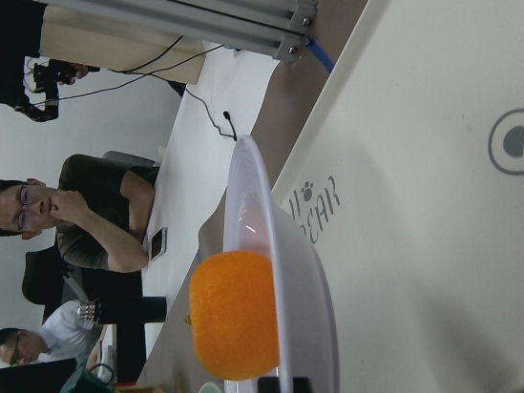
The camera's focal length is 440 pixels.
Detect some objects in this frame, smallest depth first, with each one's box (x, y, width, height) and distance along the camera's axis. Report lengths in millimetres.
- orange fruit: [189, 251, 90, 130], 165 mm
- black cylinder: [94, 297, 73, 27], 1156 mm
- smartphone: [148, 227, 19, 33], 1348 mm

